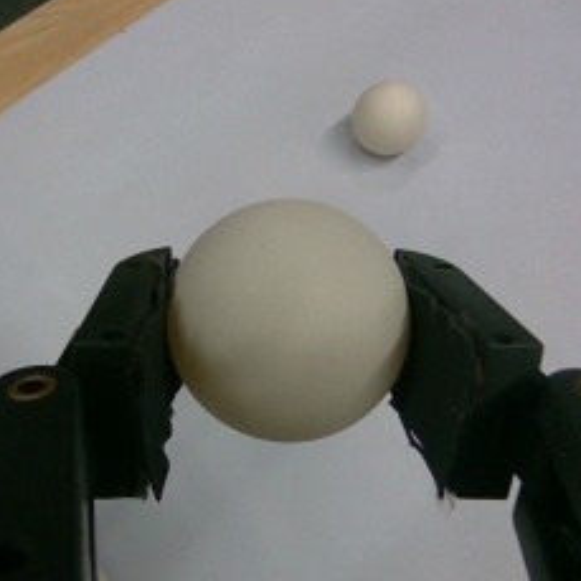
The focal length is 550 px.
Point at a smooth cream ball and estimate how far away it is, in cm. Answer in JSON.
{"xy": [293, 333], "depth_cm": 8.0}
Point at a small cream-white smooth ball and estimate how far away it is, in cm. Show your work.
Position in the image: (389, 117)
Edges: (362, 144), (414, 92)
Size in the image = √((414 − 362)² + (144 − 92)²) = 74 px
True size ≈ 3.7 cm
Distance from the camera = focal length × true size ÷ size in the image = 550 × 3.7 ÷ 74 = 27.5 cm
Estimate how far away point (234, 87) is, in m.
0.351
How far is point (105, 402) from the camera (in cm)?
7.5
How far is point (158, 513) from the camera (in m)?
0.242
